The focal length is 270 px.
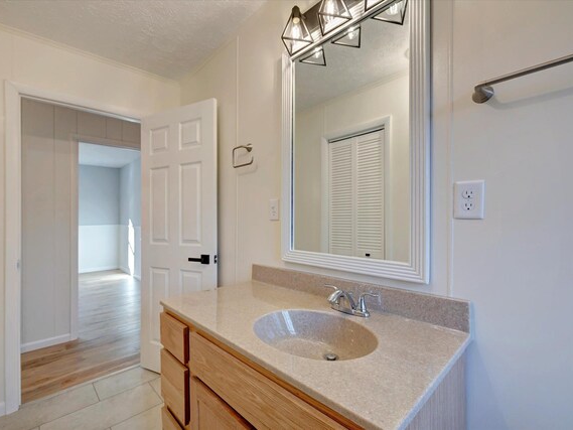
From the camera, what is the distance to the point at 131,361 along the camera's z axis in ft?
7.24

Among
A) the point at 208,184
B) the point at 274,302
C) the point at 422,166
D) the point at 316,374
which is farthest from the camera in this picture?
the point at 208,184

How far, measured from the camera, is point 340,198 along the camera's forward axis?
1232 mm

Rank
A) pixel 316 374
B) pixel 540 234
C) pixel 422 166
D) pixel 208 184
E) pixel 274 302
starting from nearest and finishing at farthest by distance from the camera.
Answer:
pixel 316 374 < pixel 540 234 < pixel 422 166 < pixel 274 302 < pixel 208 184

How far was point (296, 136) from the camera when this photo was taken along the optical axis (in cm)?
140

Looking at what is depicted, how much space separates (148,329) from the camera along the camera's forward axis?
80.2 inches

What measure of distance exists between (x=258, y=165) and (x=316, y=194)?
0.47 meters

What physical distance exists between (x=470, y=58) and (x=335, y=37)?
0.60m

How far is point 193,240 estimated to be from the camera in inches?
73.4

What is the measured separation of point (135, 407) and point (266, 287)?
1195 millimetres

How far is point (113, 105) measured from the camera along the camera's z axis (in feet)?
6.73

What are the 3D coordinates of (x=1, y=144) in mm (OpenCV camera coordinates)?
(-1756, -433, 1606)

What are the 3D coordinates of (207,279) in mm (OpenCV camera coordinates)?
(-534, 436, 1814)

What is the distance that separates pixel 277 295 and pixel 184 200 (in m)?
1.04

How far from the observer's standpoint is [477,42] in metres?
0.85

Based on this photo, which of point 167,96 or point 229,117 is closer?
point 229,117

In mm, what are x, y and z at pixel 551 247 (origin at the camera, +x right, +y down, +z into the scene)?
(694, 85, 740)

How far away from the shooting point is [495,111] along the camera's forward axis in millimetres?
819

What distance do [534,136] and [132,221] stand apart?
6.32 m

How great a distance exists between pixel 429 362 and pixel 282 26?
64.2 inches

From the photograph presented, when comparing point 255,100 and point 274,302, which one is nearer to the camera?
point 274,302

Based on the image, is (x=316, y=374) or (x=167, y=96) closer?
(x=316, y=374)

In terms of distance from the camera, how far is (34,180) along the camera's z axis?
8.06 feet
